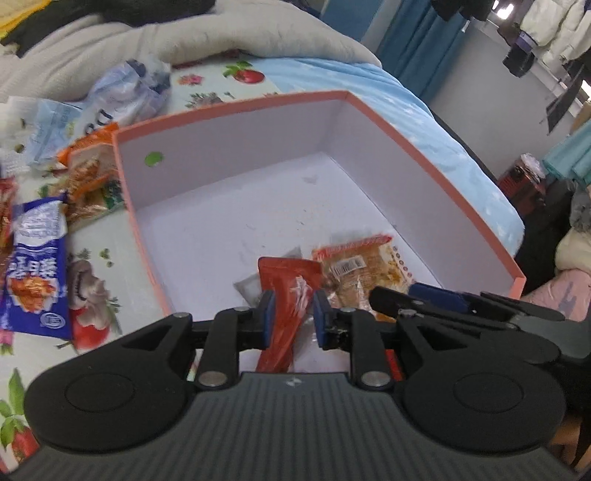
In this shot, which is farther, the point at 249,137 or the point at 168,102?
the point at 168,102

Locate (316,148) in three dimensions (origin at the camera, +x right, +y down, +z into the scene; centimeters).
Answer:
(2.9, -12.6, 40.2)

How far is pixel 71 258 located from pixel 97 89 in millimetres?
222

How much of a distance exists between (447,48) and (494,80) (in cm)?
42.0

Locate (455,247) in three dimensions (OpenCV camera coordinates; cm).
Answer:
(19.0, 1.8, 29.4)

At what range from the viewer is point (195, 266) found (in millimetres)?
276

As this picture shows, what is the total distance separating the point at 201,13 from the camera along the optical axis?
533 millimetres

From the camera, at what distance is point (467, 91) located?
1620 mm

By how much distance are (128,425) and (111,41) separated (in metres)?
0.625

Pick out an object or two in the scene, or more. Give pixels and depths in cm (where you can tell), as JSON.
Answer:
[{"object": "crumpled plastic bag", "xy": [125, 88], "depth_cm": 29.0}, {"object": "grey duvet", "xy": [221, 33], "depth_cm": 47.0}, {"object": "red snack packet", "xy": [286, 296]}, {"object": "salmon-rimmed box", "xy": [229, 107], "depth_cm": 26.2}, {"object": "blue packet", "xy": [37, 266]}, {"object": "orange packet", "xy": [92, 166], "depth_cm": 24.6}]

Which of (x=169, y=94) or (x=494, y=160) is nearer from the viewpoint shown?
(x=169, y=94)

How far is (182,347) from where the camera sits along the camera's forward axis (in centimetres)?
7.8

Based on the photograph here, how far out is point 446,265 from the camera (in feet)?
1.033

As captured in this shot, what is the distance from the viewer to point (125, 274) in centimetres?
25.0

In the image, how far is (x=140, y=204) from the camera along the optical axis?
286 mm

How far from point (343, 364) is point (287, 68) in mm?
605

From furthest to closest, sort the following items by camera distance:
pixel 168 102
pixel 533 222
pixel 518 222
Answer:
1. pixel 533 222
2. pixel 518 222
3. pixel 168 102

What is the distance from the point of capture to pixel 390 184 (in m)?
0.350
